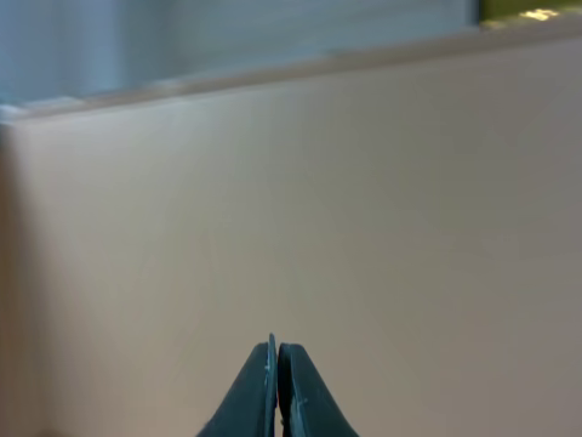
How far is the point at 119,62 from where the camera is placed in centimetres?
191.9

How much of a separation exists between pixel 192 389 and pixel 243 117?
0.457m

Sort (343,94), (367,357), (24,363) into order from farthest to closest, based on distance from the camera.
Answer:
1. (24,363)
2. (367,357)
3. (343,94)

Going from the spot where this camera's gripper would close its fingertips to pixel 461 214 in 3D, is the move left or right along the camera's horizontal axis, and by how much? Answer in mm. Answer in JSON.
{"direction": "right", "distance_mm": 200}

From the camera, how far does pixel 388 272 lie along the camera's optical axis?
0.499 m

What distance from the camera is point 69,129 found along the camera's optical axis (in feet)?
2.128

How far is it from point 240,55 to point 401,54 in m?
1.534

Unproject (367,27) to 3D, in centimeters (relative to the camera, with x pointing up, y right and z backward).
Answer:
(75.9, 30.6, -156.2)

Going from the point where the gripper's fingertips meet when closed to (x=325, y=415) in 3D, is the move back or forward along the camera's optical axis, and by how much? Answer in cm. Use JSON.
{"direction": "back", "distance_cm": 3.4}

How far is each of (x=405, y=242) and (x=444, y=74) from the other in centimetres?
19.9

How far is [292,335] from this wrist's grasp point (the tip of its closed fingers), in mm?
487

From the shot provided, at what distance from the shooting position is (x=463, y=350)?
478mm

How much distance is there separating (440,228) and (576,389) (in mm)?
227

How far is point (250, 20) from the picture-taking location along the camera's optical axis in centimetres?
178.8

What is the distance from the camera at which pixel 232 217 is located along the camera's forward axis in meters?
0.569

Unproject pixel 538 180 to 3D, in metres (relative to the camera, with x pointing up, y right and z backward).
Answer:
(0.041, 0.267, -0.427)

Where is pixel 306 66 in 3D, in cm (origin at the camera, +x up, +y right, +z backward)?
(19.4, 1.9, -50.1)

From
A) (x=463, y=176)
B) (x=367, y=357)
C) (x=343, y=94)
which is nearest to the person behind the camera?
(x=463, y=176)

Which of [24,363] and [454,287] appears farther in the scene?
[24,363]

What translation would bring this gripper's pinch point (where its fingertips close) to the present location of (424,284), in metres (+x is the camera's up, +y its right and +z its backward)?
(-0.046, 0.166, -0.389)

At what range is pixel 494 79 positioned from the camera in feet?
1.411

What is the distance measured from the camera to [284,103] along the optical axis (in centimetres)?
51.7

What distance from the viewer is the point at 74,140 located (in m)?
0.648

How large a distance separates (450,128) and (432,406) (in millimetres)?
346

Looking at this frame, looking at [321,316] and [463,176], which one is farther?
[321,316]

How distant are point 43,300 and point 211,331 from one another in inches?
14.79

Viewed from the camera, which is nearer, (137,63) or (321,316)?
(321,316)
